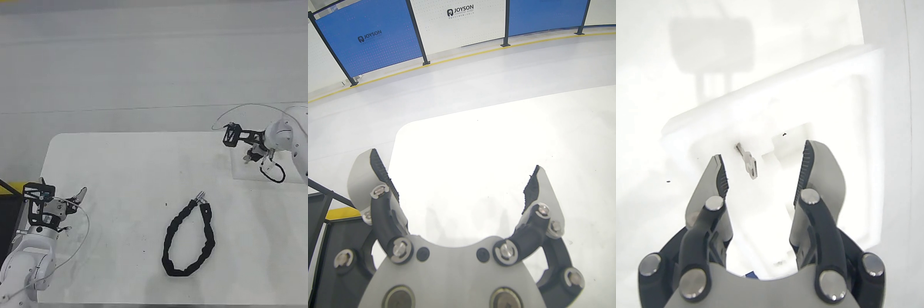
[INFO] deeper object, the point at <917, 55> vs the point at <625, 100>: the point at <917, 55>
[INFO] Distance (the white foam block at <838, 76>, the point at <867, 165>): 11 centimeters
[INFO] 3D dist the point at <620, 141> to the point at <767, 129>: 14 centimeters
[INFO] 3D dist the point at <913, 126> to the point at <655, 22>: 133 centimeters
